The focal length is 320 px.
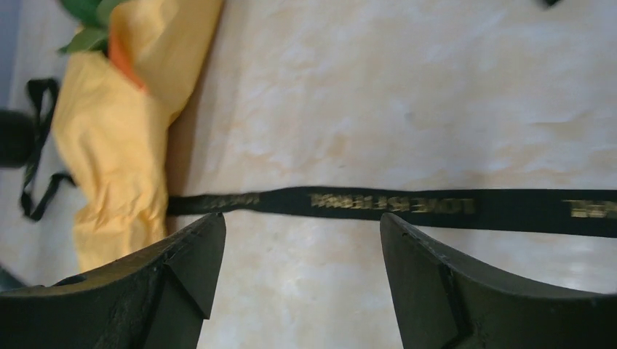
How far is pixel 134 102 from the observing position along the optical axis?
253mm

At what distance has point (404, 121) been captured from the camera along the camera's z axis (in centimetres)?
21.7

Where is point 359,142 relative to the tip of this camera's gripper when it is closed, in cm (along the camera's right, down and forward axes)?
(4.2, -4.5, 8.4)

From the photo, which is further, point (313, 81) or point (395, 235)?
point (313, 81)

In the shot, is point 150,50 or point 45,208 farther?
point 45,208

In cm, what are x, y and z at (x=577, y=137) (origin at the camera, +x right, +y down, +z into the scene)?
(14.7, -2.2, 17.0)

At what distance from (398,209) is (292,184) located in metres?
0.089

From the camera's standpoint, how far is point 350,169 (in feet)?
0.773

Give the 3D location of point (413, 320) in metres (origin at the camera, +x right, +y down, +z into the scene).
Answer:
(0.035, 0.048, 0.104)

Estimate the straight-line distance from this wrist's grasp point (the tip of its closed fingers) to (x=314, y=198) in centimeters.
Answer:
10.0

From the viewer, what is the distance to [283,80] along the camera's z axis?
0.888ft

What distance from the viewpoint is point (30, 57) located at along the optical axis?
1.777ft

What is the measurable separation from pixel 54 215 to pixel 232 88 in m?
0.381

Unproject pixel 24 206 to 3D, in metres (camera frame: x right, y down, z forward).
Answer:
(-0.468, 0.049, 0.511)

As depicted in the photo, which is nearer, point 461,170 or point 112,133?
point 461,170

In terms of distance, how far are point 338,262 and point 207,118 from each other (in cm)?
19.1

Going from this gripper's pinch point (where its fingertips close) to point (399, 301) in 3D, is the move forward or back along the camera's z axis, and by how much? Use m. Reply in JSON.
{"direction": "back", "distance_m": 0.031}

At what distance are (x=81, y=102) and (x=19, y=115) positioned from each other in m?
0.352

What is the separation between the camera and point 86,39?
0.281m

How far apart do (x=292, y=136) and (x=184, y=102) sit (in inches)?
4.60

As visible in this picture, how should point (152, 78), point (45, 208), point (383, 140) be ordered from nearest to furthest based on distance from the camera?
point (383, 140) < point (152, 78) < point (45, 208)

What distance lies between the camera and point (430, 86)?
21.0 centimetres

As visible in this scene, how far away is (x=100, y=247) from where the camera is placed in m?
0.296

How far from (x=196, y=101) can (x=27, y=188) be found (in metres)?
0.415

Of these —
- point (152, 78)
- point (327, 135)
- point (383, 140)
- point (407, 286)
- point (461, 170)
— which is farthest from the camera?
point (152, 78)

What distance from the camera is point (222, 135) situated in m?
0.303

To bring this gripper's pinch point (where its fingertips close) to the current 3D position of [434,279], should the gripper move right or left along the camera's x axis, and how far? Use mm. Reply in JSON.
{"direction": "right", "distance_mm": 39}
